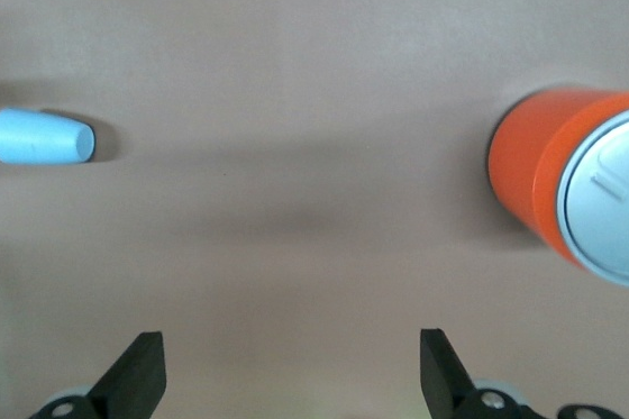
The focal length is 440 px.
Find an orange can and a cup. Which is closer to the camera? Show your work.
Orange can: pixel (589, 189), depth ≈ 37.7 cm
Cup: pixel (39, 136), depth ≈ 56.4 cm
Compare the depths: 37.7 < 56.4
Closer: orange can
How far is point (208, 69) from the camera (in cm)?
58.7
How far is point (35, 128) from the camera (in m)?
0.56
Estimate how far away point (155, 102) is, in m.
0.61
